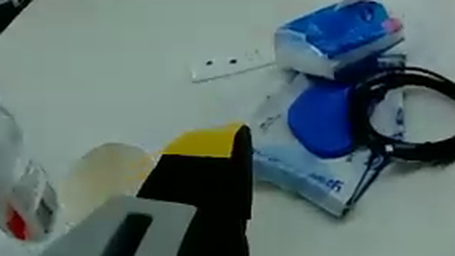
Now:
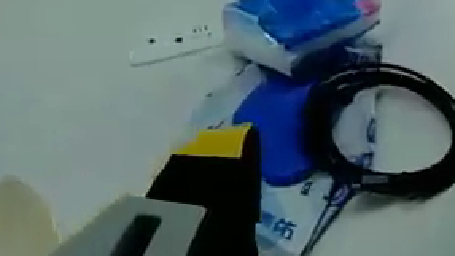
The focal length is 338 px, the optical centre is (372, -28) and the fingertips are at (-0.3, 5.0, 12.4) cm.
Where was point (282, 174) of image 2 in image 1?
[331, 149]
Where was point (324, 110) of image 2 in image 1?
[361, 105]
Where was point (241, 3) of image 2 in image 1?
[290, 25]
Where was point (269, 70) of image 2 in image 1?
[315, 77]
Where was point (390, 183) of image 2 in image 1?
[417, 151]
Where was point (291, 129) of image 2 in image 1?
[336, 117]
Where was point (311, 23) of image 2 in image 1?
[347, 39]
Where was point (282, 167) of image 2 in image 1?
[330, 144]
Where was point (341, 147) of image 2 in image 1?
[377, 128]
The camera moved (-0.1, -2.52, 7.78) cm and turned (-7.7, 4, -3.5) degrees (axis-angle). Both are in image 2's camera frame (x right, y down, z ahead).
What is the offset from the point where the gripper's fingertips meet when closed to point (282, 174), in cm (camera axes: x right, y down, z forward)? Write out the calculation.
Same point in image 1: (331, 149)
Lens distortion: too large to triangulate
Depth ≈ 19.2 cm
Right of the camera ≈ -6.0 cm
Down from the camera ≈ 13.5 cm
From the fingertips = (right, down, depth) − fingertips = (-6.0, 13.5, 19.2) − (-0.3, 5.0, 12.4) = (-5.7, 8.5, 6.8) cm
Between the fingers? no
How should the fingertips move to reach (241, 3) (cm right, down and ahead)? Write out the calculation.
Same point in image 1: (290, 25)
Lens distortion: small
Corrected for the turn = (290, 25) rotated by (7.7, -4, 3.5) degrees = (264, -26)
Parallax in y = -26 − 3 = -29 px
Pixels from centre = -26 − (-28) = 2 px
Depth = (focal length × move down − pixels from centre × move ahead) ÷ parallax = (338 × (-2.52) − 2 × 7.78) ÷ (-29) = (-851.76 − 15.56) ÷ (-29) = -867.32 ÷ (-29) = 29.9 cm
Right of the camera ≈ -12.3 cm
Down from the camera ≈ 2.9 cm
From the fingertips = (right, down, depth) − fingertips = (-12.3, 2.9, 29.9) − (-0.3, 5.0, 12.4) = (-12.0, -2.1, 17.5) cm
Between the fingers? no
